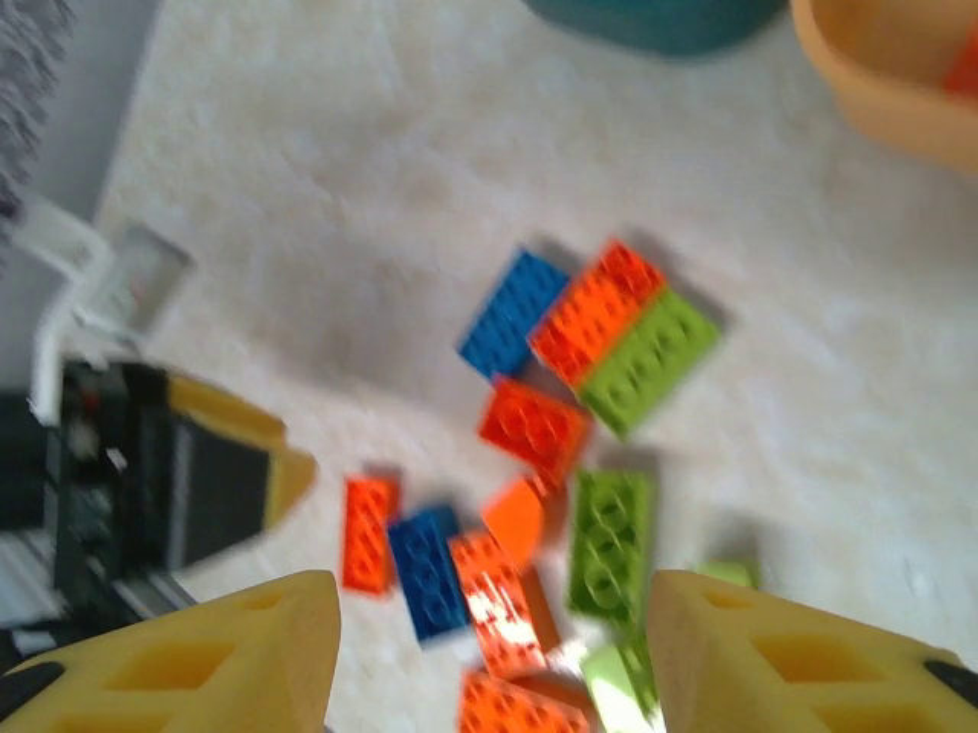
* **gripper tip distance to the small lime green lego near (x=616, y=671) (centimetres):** 17.3
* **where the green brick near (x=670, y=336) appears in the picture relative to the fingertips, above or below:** above
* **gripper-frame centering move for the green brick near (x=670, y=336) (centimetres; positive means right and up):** (8.0, -2.8)
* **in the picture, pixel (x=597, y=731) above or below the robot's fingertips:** below
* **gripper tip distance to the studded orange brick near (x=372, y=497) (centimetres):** 25.3
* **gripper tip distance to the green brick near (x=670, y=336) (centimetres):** 19.5
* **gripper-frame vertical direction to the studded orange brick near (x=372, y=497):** down
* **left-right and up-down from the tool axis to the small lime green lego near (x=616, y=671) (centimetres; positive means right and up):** (5.0, -13.7)
